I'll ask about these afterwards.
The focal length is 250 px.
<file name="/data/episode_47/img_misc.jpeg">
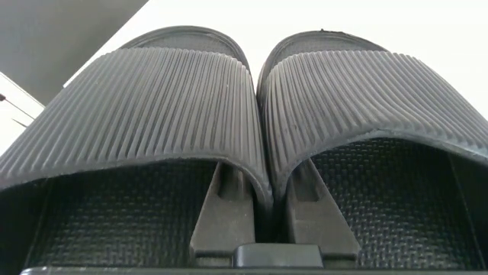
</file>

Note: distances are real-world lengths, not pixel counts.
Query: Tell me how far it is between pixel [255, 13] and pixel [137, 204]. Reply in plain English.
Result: approx 12.3 in
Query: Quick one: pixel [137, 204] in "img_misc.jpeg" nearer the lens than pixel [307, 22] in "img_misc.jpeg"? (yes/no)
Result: yes
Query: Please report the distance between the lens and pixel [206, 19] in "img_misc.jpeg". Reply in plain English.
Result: Around 13.4 in.
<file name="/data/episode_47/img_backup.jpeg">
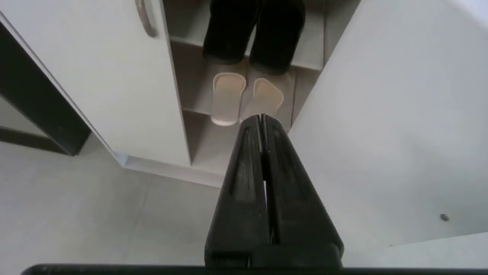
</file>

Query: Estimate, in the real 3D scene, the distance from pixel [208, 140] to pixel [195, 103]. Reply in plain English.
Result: ~8.9 in
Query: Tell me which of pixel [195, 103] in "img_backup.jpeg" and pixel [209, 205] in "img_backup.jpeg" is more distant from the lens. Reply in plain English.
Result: Pixel [209, 205] in "img_backup.jpeg" is deeper.
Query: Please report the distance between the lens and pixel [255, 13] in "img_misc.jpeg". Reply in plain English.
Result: Depth: 13.3 in.
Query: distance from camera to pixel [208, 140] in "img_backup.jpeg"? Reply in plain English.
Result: Roughly 33.5 in.
